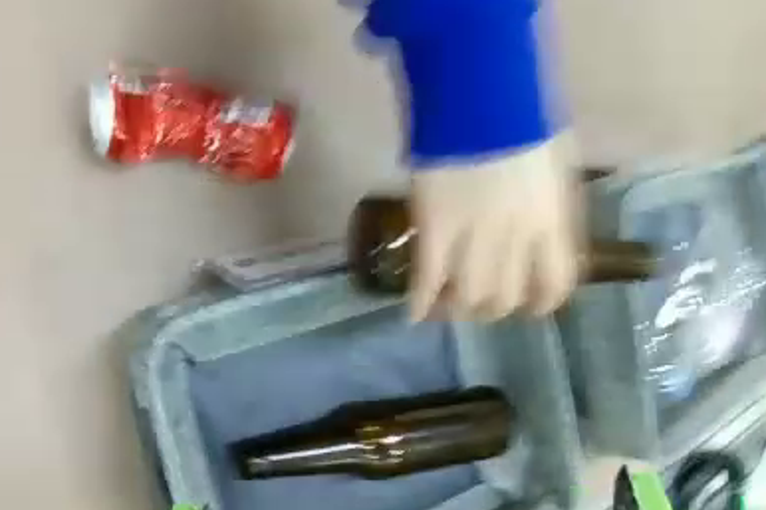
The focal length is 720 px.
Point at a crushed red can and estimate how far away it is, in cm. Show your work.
Pixel: (157, 116)
Edge pixels: (89, 110), (292, 137)
Span in the image = √((292 − 89)² + (137 − 110)²) = 205 px
True span ≈ 12.3 cm
Distance from the camera = focal length × true span / span in the image = 720 × 12.3 / 205 = 43.2 cm
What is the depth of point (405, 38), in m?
0.308
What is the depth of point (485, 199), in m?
0.320
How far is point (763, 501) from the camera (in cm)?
85.2
